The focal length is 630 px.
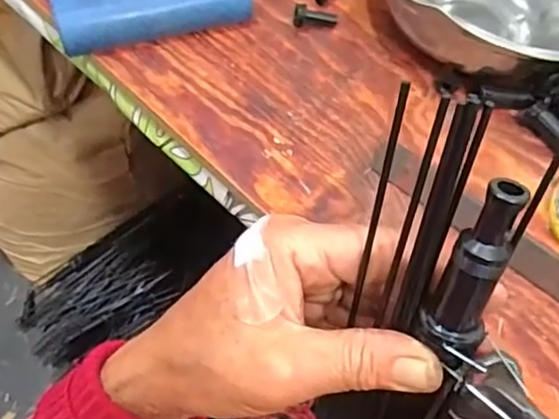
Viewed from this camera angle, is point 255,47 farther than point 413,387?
Yes

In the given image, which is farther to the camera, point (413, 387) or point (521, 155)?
point (521, 155)

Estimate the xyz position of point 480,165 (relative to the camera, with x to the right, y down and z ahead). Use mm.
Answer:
(162, -35, 508)

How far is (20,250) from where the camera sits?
1.143 m

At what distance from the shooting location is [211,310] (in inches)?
9.58

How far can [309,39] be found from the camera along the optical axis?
56.3cm

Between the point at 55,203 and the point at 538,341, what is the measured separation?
85.3cm

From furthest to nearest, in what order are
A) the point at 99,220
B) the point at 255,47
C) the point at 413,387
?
the point at 99,220 > the point at 255,47 > the point at 413,387

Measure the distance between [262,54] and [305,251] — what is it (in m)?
0.344

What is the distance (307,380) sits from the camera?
229 mm

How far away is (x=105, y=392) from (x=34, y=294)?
1.001m

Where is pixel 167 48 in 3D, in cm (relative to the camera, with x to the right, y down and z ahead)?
(-9.5, -13.7, 54.3)

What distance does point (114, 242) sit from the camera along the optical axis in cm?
115.1

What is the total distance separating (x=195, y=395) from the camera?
241 mm

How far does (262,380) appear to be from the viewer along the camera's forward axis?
0.751 ft

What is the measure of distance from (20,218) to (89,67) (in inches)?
24.84

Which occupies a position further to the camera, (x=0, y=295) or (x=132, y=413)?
(x=0, y=295)

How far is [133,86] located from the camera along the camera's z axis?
1.704 ft

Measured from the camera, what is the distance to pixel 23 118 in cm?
87.4

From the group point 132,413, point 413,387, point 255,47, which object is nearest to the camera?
point 413,387

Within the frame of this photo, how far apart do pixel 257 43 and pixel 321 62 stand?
58 millimetres

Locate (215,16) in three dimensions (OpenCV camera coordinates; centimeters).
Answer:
(-5.5, -16.6, 54.9)
